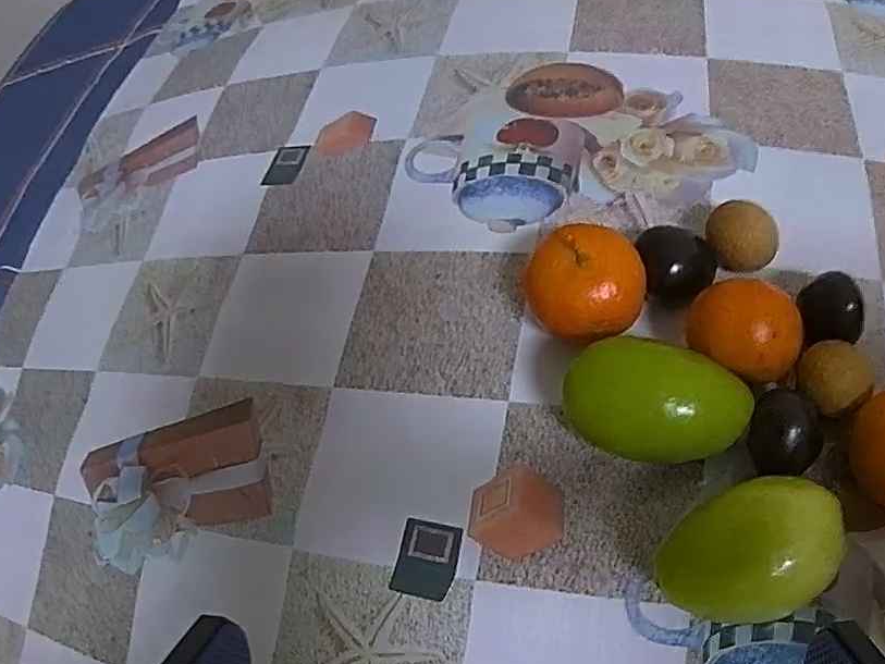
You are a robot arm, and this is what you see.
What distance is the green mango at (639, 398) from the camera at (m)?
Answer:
0.185m.
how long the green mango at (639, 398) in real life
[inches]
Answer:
2.1in.
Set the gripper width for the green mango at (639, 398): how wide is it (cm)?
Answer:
3.4cm.
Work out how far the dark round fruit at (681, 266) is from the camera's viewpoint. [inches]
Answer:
8.4in.
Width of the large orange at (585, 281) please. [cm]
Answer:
3.9cm.
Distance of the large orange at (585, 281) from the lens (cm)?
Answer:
20.3cm.
